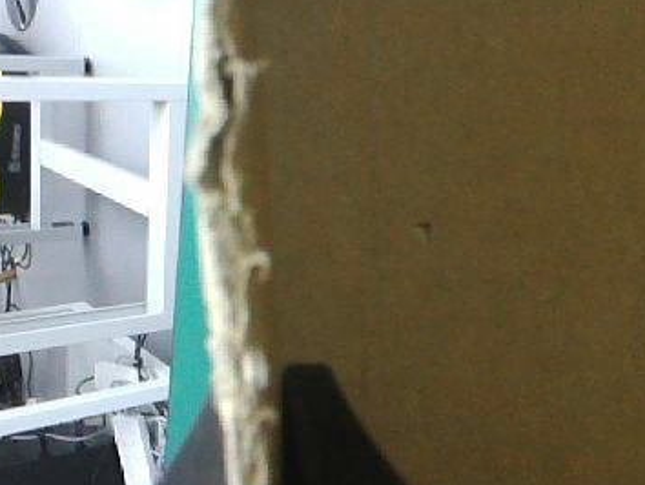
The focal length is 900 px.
**Question:** Answer this for the image: the spot at x=35, y=392 closer to the camera than the spot at x=113, y=150?
**Answer:** No.

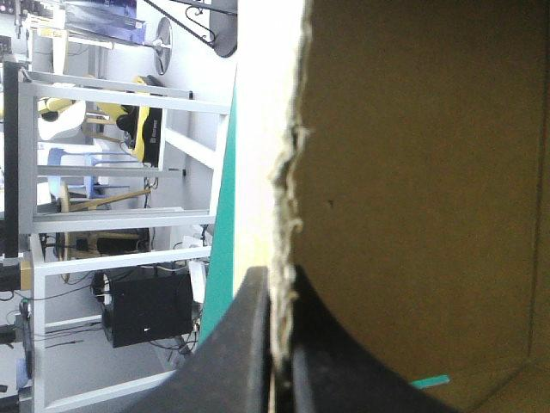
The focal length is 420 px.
**Question:** Answer this for the image: the spot at x=174, y=282 closer to the camera than the spot at x=305, y=348?
**Answer:** No.

